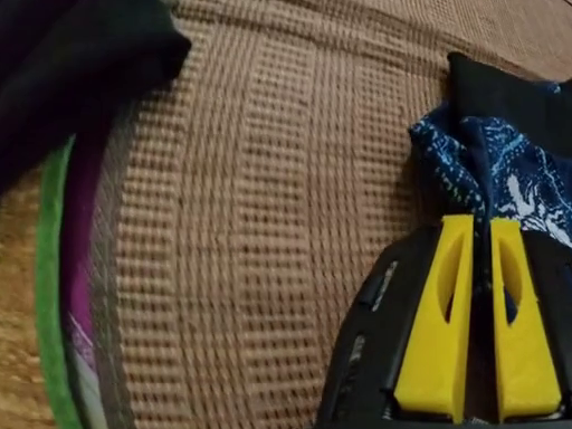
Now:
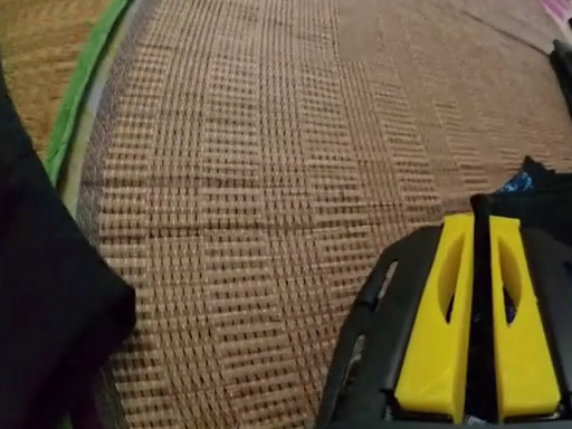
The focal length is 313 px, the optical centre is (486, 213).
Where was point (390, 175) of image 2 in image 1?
[429, 51]
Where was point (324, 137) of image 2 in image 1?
[377, 10]
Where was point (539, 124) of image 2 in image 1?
out of view
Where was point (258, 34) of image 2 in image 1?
out of view
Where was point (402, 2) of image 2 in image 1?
out of view
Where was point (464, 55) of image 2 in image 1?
out of view
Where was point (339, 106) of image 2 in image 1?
out of view
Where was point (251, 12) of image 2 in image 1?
out of view
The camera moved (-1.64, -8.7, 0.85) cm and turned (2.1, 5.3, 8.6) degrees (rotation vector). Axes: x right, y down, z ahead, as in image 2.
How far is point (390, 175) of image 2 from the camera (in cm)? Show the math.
Match in image 1: (429, 51)
Lens distortion: too large to triangulate
Depth by eye ~ 22.8 cm
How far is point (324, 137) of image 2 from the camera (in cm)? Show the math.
Match in image 1: (377, 10)
Lens distortion: too large to triangulate
Depth by eye ~ 20.2 cm
